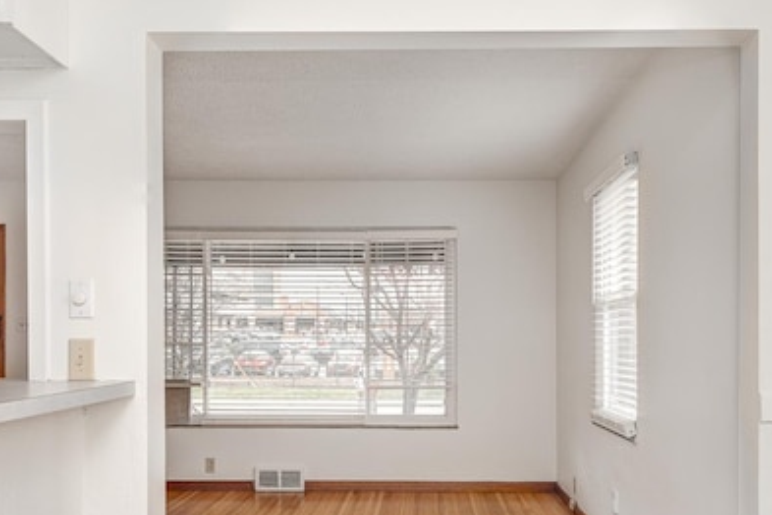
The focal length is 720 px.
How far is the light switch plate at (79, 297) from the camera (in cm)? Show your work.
Edges: (81, 280), (81, 319)
Real size ≈ 11.5 cm
Apparent size = 319 - 280 = 39 px
Distance = focal length × real size / apparent size = 720 × 11.5 / 39 = 212.3 cm
